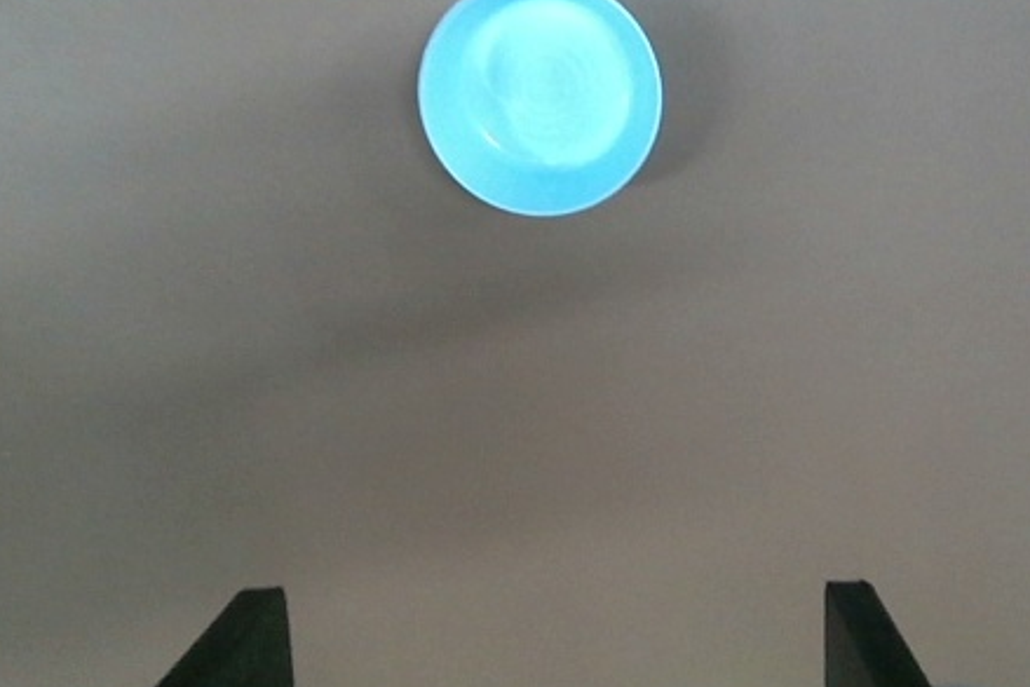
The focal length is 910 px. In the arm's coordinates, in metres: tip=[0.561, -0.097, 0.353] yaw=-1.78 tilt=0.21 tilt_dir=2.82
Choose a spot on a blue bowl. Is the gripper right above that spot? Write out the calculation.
Blue bowl: at (540, 90)
Going straight down, the gripper lands at: (604, 178)
Error right in the picture ≈ -0.035 m
Error up in the picture ≈ 0.044 m
Picture right, in the arm's axes = (cos(yaw), sin(yaw)) = (cos(-1.78), sin(-1.78)) = (-0.208, -0.978)
Picture up, in the arm's axes = (-sin(yaw), cos(yaw)) = (0.978, -0.208)
Move = error right × picture right + error up × picture up = -0.035 × (-0.208, -0.978) + 0.044 × (0.978, -0.208) = (0.050, 0.025) m
New position = tip + move = (0.561, -0.097) + (0.050, 0.025) = (0.611, -0.072) m
Length of the move = √(0.050² + 0.025²) = 0.056 m
Lined up (within 0.02 m)? 0.056 ≥ 0.02, so no
